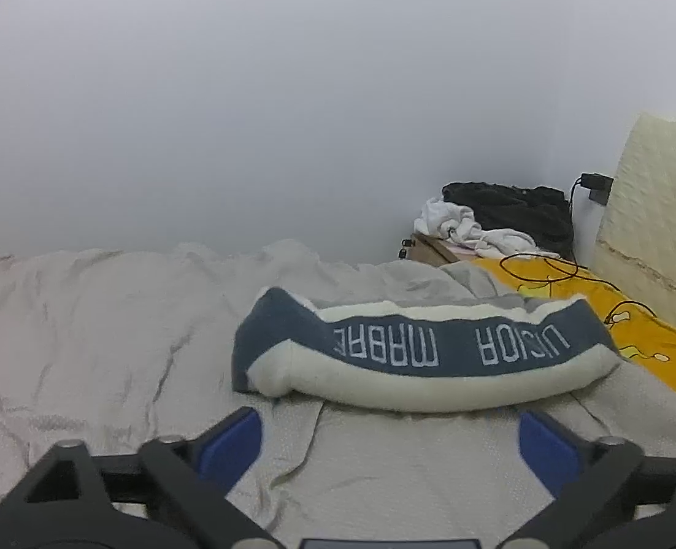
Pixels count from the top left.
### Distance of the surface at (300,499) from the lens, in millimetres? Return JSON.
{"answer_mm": 426}

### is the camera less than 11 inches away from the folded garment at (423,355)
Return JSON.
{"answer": false}

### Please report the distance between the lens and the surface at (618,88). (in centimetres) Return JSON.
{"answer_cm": 104.4}

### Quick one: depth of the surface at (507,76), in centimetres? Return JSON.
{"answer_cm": 126.0}

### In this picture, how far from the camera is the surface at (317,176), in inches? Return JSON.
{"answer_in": 51.1}

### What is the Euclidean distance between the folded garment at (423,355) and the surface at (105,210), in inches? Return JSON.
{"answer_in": 41.5}

